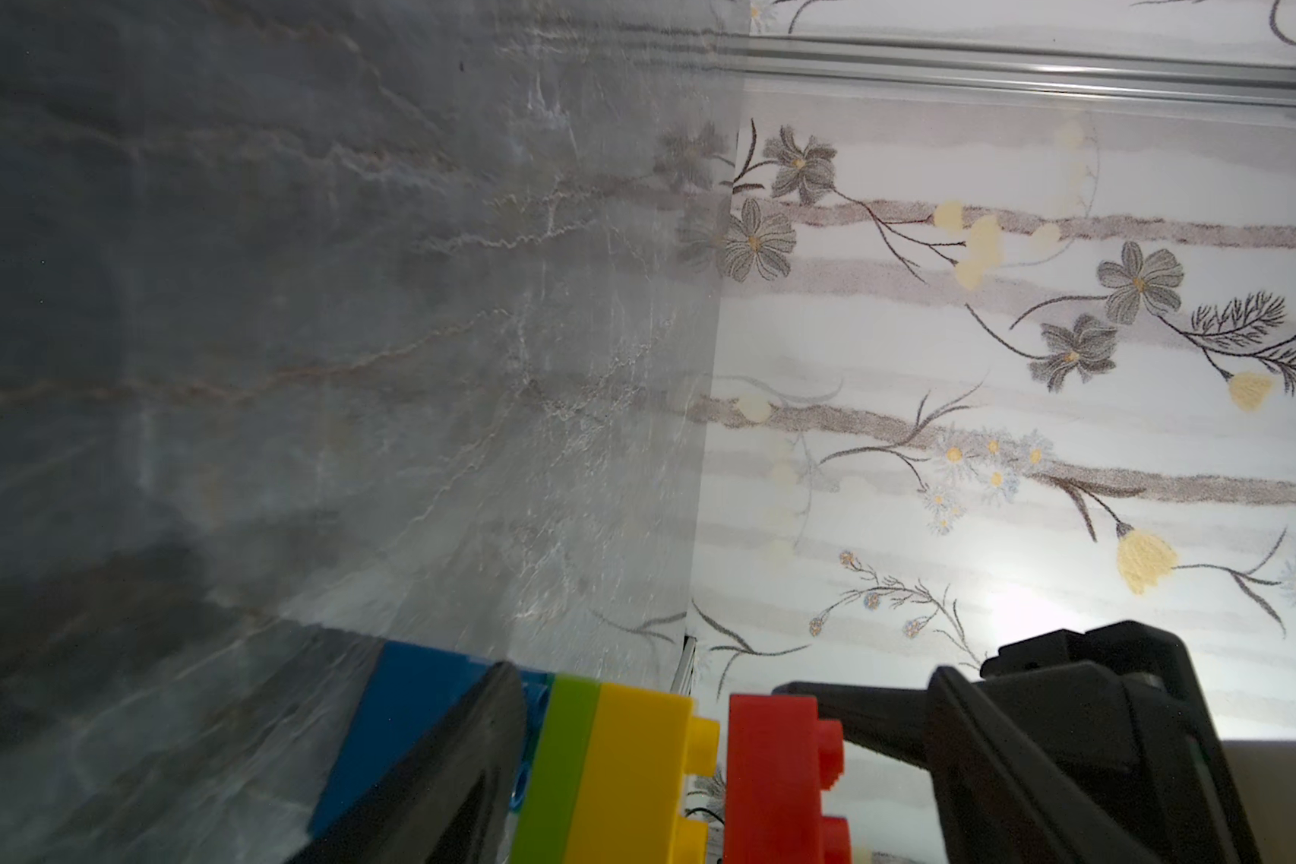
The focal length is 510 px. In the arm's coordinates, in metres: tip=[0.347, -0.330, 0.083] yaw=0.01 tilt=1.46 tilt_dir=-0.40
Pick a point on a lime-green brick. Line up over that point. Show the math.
Lime-green brick: pixel (544, 805)
Where the gripper would land: (628, 679)
Offset right in the picture ≈ -0.019 m
Offset up in the picture ≈ -0.008 m
Picture right, in the arm's axes = (cos(yaw), sin(yaw)) = (cos(0.01), sin(0.01)) = (1.000, 0.010)
Picture up, in the arm's axes = (-sin(yaw), cos(yaw)) = (-0.010, 1.000)
Move = offset right * picture right + offset up * picture up = -0.019 * (1.000, 0.010) + (-0.008) * (-0.010, 1.000) = (-0.019, -0.008) m
New position = tip + move = (0.347, -0.330) + (-0.019, -0.008) = (0.328, -0.338) m
Length of the move = sqrt((-0.019)^2 + (-0.008)^2) = 0.021 m
Lined up already (within 0.02 m)? 0.021 >= 0.02, so no
